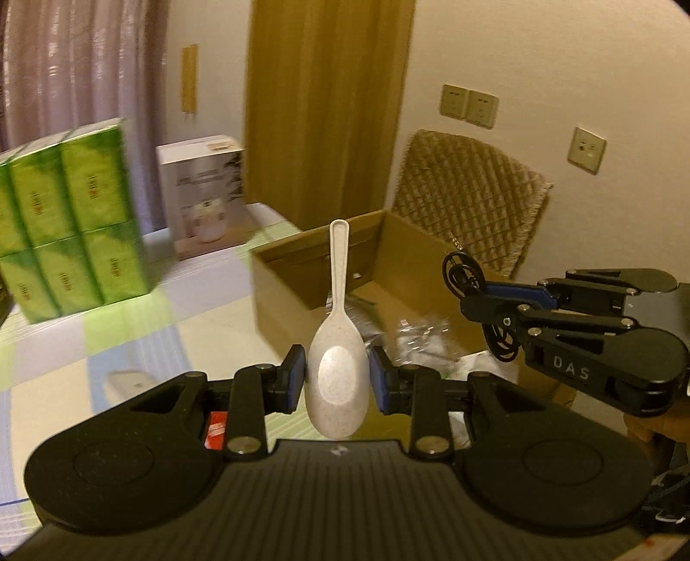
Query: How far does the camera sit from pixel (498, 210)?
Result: Along the camera's viewing axis, pixel (498, 210) is 71.0 centimeters out.
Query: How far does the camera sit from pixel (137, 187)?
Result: Along the camera's viewing axis, pixel (137, 187) is 113.8 centimeters out.
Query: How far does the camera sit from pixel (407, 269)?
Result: Along the camera's viewing axis, pixel (407, 269) is 45.9 centimeters out.
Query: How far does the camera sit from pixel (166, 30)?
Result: Along the camera's viewing axis, pixel (166, 30) is 86.5 centimeters out.
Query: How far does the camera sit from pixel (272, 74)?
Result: Along the camera's viewing axis, pixel (272, 74) is 57.5 centimeters out.
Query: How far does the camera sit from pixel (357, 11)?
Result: Along the camera's viewing axis, pixel (357, 11) is 59.9 centimeters out.
